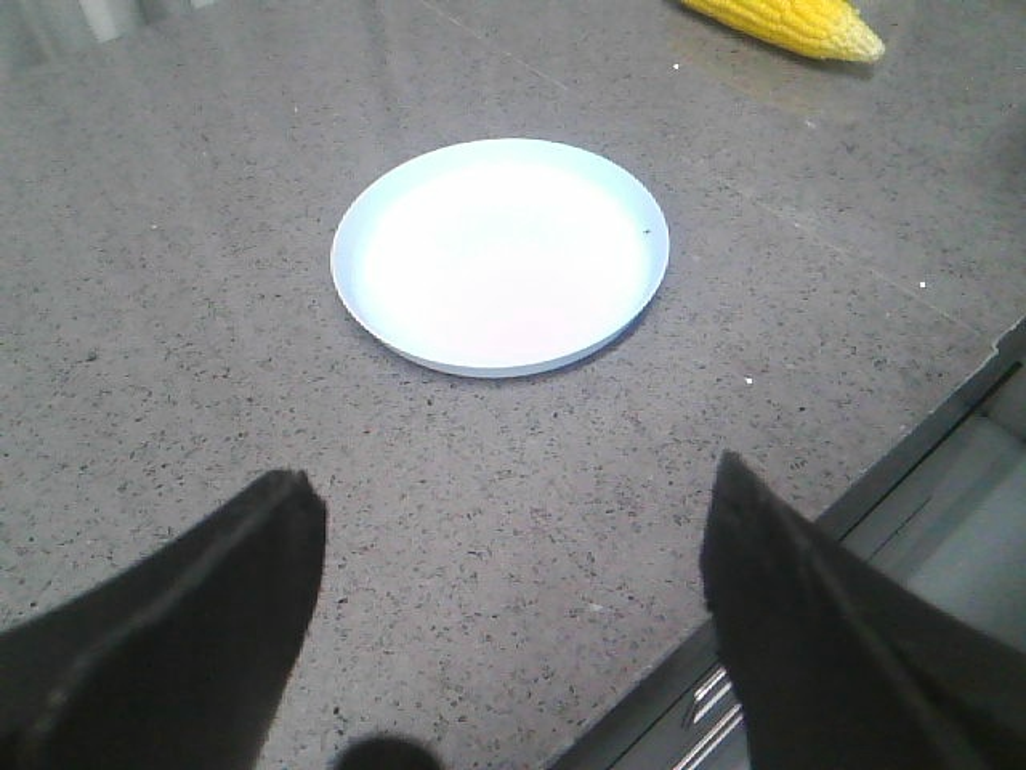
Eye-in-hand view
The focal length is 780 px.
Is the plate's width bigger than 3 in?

yes

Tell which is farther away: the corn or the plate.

It would be the corn.

